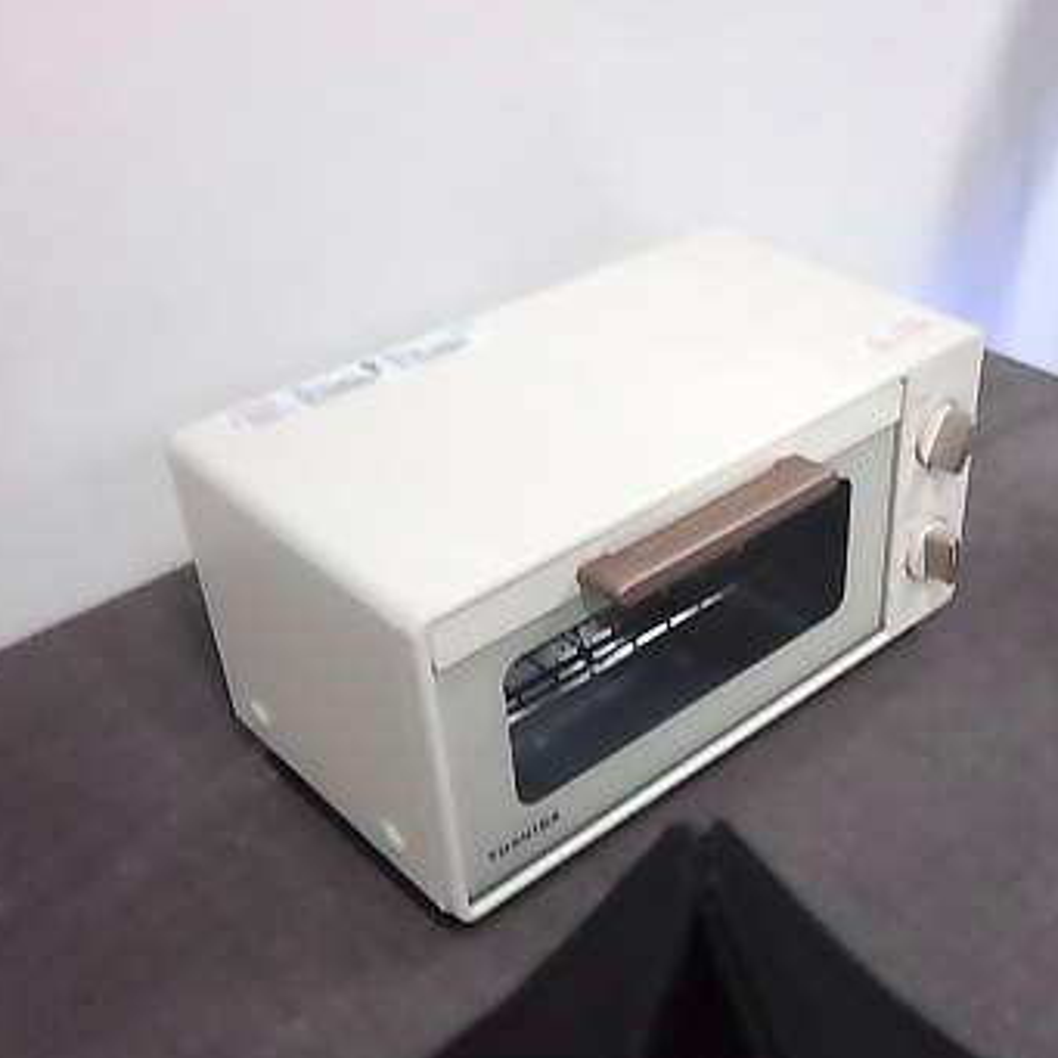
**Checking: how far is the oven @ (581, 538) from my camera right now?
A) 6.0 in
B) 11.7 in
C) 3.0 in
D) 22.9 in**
D) 22.9 in

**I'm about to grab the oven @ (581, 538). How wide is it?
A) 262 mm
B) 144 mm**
A) 262 mm

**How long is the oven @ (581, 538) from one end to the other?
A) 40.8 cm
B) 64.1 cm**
A) 40.8 cm

